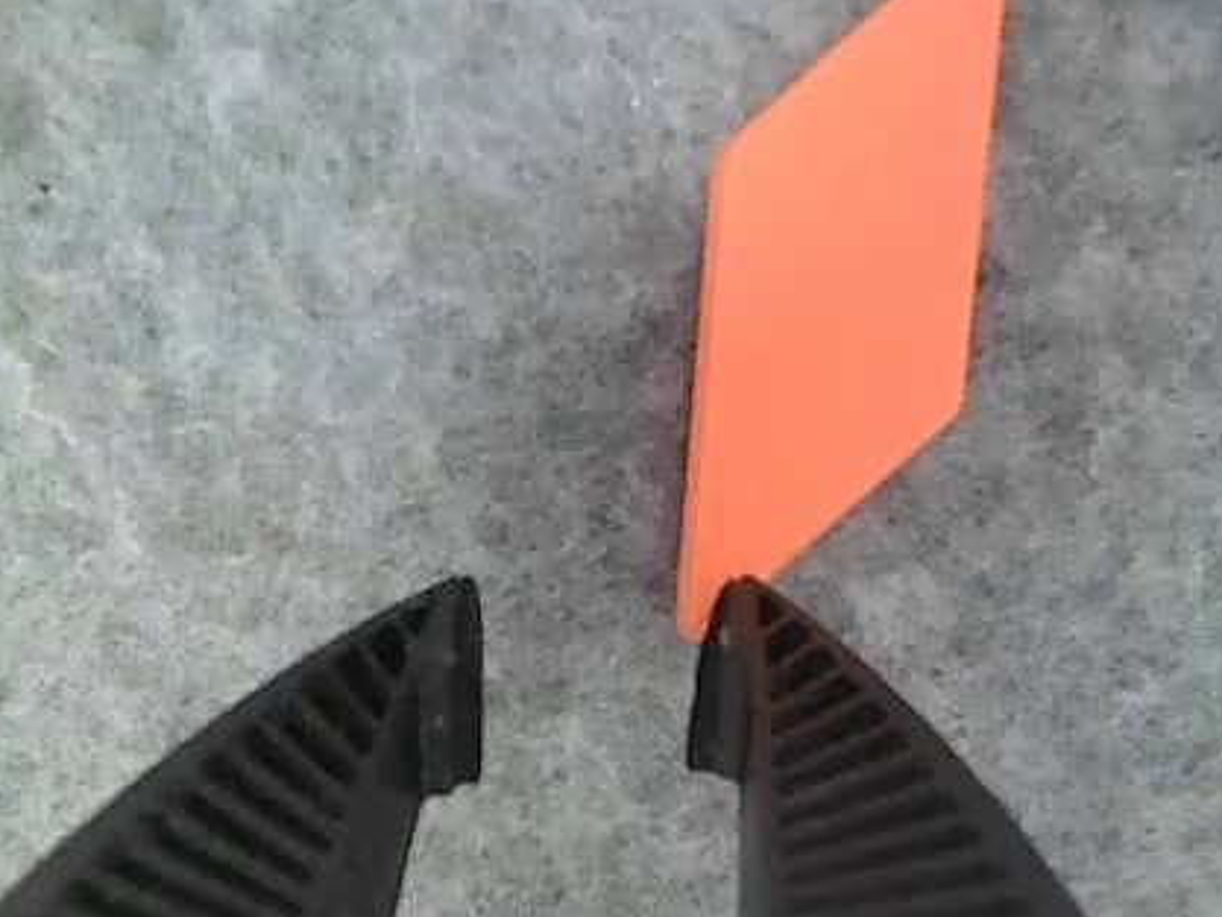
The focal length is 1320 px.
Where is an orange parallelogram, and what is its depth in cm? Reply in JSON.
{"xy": [848, 279], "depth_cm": 12.7}
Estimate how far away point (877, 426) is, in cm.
13.0
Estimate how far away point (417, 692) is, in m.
0.113
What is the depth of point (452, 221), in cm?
13.2
